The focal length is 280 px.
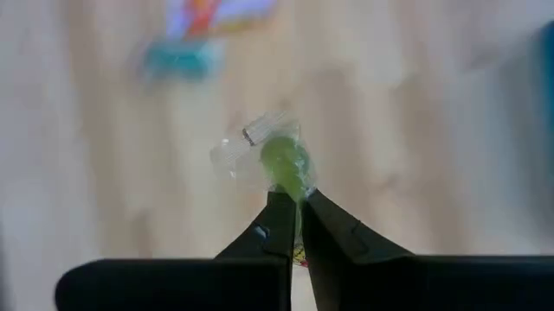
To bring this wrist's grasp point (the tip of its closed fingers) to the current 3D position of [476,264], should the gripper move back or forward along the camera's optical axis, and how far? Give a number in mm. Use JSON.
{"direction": "back", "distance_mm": 74}

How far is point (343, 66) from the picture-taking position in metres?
0.21

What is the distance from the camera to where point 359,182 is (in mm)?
204

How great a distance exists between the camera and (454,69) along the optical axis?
0.676ft

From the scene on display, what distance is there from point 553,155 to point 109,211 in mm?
328

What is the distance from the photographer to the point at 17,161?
0.666 ft

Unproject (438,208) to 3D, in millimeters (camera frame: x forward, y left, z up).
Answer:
(204, -119, -40)

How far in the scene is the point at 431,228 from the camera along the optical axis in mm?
204

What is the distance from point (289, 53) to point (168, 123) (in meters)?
0.10

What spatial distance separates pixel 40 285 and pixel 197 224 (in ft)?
0.40

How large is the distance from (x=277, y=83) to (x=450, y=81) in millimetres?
128

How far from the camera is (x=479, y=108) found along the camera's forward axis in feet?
0.68

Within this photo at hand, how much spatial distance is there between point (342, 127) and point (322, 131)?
1.5 cm

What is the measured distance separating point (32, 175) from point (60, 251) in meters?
0.06

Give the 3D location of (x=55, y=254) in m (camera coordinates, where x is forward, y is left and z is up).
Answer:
(0.203, 0.160, -0.073)

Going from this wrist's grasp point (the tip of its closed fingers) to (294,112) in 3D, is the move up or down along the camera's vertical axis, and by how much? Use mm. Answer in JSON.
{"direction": "up", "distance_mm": 48}

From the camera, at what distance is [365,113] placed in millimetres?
205

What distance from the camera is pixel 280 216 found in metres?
0.08

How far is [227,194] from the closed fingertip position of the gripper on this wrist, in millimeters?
106

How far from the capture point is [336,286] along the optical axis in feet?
0.22

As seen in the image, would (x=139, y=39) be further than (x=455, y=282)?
Yes

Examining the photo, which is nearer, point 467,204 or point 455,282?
point 455,282

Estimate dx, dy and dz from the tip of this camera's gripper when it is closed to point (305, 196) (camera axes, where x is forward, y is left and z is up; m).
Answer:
(-0.011, 0.000, 0.004)

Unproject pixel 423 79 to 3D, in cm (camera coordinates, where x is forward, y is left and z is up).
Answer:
(20.6, -10.9, 5.5)
